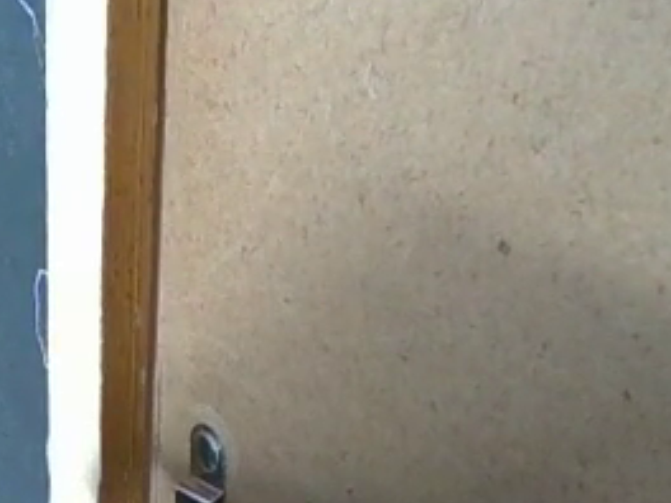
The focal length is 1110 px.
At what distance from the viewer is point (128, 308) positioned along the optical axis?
0.148 m

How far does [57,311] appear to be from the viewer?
0.155 m

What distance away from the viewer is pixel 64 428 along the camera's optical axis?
158 mm

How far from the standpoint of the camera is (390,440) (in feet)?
0.395

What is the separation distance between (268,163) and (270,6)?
17mm

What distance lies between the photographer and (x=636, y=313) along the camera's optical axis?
97 millimetres

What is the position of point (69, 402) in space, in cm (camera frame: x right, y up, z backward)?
(-3.9, -2.2, -15.7)

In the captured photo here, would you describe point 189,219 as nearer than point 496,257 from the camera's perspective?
No

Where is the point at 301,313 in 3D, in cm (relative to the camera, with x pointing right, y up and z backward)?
(-0.4, -0.7, -12.7)

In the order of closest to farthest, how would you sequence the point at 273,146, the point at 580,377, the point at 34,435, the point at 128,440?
1. the point at 580,377
2. the point at 273,146
3. the point at 128,440
4. the point at 34,435

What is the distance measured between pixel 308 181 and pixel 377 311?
1.6cm

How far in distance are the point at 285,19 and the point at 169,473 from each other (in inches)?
2.59

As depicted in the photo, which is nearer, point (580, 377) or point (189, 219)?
point (580, 377)

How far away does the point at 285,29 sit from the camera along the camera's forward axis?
123 millimetres

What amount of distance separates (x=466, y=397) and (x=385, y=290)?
14 mm

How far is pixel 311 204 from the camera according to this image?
0.124 metres

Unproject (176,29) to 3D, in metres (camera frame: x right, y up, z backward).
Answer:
(-0.020, 0.027, -0.137)

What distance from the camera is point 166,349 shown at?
5.85 inches

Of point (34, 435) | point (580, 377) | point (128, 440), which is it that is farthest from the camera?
point (34, 435)

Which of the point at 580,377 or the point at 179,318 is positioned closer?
the point at 580,377

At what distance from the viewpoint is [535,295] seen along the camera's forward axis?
0.342 feet

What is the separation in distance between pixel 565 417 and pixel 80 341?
74 millimetres
